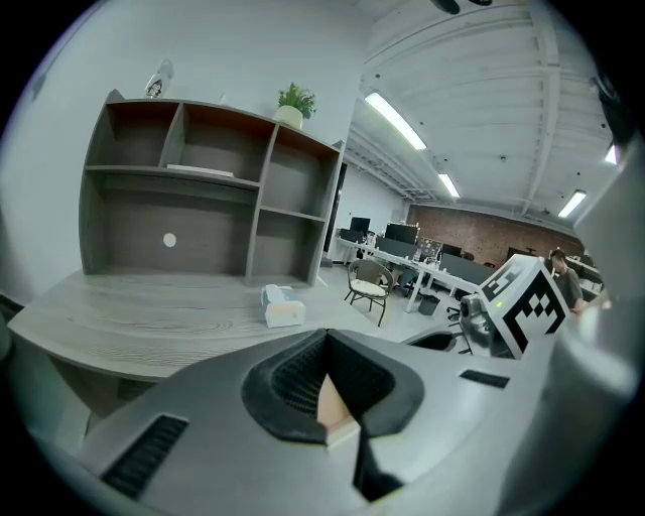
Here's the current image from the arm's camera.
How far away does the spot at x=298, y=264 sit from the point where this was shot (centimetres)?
67.1 centimetres
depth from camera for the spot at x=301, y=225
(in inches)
24.9 inches
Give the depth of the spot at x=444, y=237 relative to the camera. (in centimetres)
346.6 centimetres
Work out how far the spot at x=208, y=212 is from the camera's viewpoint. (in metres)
0.443 metres
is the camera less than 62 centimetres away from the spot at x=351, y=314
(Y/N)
Y
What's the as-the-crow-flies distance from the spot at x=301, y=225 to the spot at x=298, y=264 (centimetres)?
17.4 centimetres
